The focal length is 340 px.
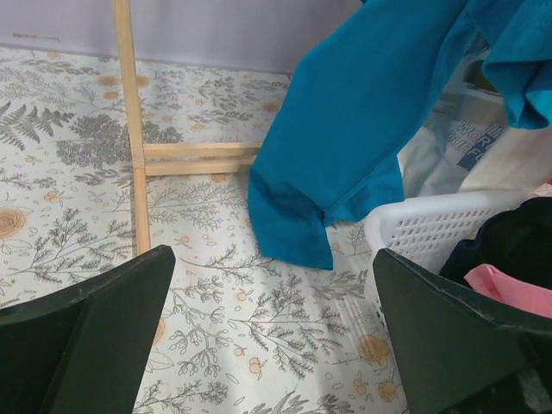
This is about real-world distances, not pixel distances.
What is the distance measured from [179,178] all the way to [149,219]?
0.073 metres

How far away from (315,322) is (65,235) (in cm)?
26.8

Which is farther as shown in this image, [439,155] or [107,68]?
[107,68]

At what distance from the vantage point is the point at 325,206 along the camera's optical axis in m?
0.365

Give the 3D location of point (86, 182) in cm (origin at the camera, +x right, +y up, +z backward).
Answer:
(-22.2, 3.4, -38.5)

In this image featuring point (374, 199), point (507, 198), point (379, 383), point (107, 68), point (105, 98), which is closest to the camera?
point (379, 383)

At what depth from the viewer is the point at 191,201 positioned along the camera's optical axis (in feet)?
1.320

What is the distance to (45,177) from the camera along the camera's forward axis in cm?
37.6

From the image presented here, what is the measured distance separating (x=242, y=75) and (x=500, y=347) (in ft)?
2.054

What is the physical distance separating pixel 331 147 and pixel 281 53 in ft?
1.391

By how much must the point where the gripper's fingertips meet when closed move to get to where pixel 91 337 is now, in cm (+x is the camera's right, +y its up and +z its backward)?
(-4.4, -1.4, 6.4)

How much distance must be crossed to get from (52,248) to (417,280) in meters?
0.346

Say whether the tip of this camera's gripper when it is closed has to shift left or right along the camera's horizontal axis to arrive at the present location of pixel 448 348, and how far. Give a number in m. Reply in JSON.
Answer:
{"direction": "right", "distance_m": 0.048}

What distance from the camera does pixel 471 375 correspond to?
0.076 m

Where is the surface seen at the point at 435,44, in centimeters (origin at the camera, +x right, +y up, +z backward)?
(10.8, 11.4, -22.6)

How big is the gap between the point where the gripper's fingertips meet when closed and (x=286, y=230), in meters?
0.243

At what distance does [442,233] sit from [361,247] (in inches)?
3.73

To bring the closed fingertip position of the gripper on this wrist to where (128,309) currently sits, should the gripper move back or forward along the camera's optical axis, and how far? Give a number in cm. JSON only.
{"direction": "back", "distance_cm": 4.3}

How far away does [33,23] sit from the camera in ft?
1.725

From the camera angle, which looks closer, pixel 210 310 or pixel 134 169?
pixel 210 310

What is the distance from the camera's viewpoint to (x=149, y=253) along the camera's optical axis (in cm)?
13.0

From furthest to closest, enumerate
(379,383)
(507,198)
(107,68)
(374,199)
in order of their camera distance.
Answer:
(107,68) > (374,199) > (507,198) > (379,383)

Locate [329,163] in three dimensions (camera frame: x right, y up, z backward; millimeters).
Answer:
(49, 47, -325)

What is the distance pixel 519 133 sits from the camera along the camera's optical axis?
33.4 cm

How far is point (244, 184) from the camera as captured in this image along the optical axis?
0.440 metres

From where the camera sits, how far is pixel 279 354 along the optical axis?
31.0cm

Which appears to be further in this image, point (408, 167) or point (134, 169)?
point (408, 167)
